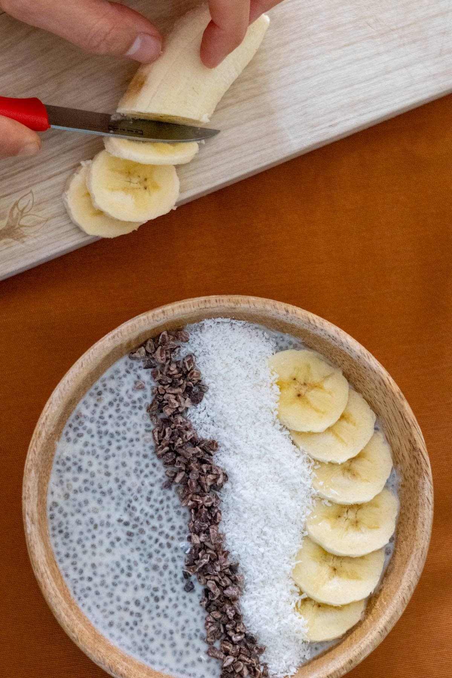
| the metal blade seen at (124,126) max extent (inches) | 2.7 |
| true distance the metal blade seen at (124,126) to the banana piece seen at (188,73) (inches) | 1.3 |
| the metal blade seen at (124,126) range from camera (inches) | 14.3 |
